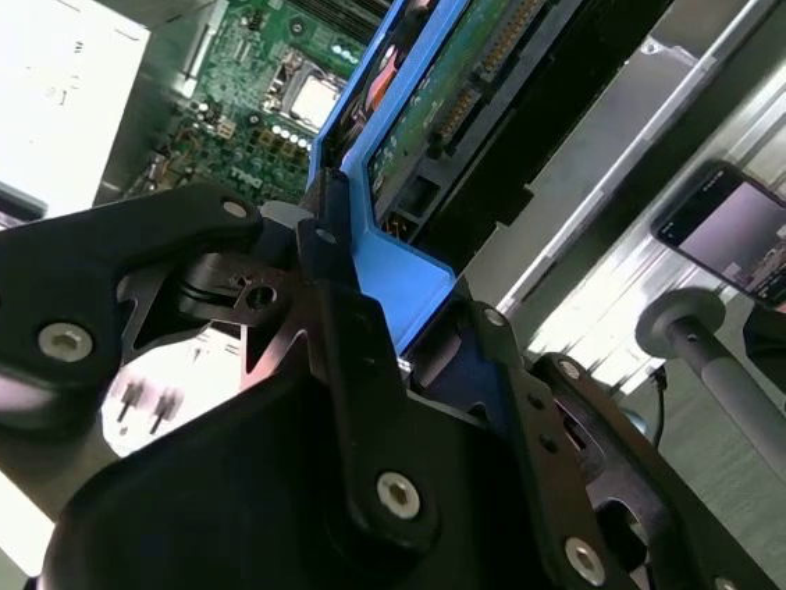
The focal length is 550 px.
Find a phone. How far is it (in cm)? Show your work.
Position in the image: (725, 224)
Opposite edges: (714, 273), (766, 189)
Span in pixels = sqrt((766 - 714)^2 + (273 - 189)^2) = 99 px
True span: about 8.0 cm
Depth = focal length * true span / span in pixels = 550 * 8.0 / 99 = 44.4 cm
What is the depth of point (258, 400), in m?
0.077
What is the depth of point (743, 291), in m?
0.496
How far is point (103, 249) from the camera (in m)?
0.083
